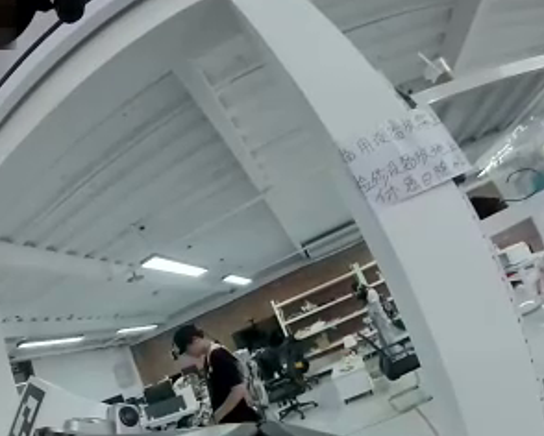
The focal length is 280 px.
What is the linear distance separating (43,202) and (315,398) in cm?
448.0

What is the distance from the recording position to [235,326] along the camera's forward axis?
4311 mm

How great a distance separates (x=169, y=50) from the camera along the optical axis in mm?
1245

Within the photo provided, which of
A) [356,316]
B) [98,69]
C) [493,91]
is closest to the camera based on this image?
[493,91]

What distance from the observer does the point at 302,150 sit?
2865mm

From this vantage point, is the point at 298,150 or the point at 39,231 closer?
the point at 39,231

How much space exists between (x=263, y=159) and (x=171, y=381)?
11.816 ft

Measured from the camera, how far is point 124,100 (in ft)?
4.460

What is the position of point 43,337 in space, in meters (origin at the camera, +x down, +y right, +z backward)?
(1.511, -3.286, -3.015)

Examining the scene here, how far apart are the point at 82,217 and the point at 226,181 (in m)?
1.401

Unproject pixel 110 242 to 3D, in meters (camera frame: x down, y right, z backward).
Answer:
(0.204, -1.745, -2.763)

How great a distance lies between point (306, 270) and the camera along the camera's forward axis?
14.329 ft

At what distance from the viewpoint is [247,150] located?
2319mm

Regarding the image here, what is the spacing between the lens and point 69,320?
133.87 inches

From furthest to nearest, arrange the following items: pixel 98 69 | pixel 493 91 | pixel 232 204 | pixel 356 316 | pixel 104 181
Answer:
pixel 356 316, pixel 232 204, pixel 104 181, pixel 98 69, pixel 493 91

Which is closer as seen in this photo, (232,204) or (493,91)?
(493,91)

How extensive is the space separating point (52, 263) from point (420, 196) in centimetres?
304.0

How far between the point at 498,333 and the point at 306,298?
393.5 cm

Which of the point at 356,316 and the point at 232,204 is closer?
the point at 232,204

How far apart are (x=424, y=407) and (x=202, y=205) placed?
3.271 meters

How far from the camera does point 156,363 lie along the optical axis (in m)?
4.261

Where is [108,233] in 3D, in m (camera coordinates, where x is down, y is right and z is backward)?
(0.099, -1.676, -2.636)

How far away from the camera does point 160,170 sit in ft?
7.489
